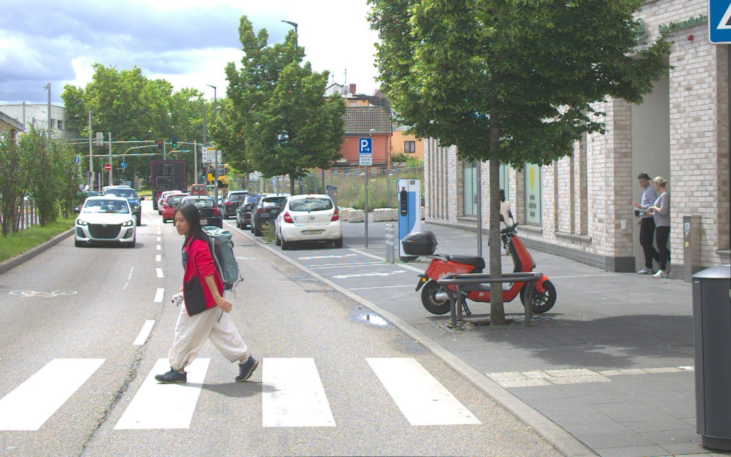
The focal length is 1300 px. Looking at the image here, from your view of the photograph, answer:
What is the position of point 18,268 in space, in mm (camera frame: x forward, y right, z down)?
(26229, -6936, 887)

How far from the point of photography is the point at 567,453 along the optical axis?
7965mm

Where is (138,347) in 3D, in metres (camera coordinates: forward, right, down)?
(13.78, -2.38, 1.30)

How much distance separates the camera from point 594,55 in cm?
1443

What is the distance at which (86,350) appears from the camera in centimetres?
1344

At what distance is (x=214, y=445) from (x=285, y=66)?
34.2 m

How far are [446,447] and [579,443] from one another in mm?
833

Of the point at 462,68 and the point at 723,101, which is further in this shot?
the point at 723,101

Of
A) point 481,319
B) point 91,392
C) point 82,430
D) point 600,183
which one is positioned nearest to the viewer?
point 82,430

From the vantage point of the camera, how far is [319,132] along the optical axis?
39.7m

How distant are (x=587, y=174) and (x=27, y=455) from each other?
1998 centimetres

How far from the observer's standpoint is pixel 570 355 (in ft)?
41.5

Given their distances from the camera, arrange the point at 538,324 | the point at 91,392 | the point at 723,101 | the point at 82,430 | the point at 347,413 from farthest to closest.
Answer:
the point at 723,101 > the point at 538,324 > the point at 91,392 > the point at 347,413 > the point at 82,430

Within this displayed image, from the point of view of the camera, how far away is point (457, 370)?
12.0 metres

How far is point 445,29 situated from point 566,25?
5.21 ft

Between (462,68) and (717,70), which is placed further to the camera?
(717,70)

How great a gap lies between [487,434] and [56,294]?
43.5 ft

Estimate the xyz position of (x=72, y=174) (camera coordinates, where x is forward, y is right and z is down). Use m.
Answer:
(51.29, -11.43, -1.91)

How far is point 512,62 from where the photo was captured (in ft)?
48.4

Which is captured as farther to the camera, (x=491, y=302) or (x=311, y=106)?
(x=311, y=106)

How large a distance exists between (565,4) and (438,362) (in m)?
4.41

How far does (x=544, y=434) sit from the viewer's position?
8.61 meters

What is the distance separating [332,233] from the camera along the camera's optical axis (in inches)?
1403
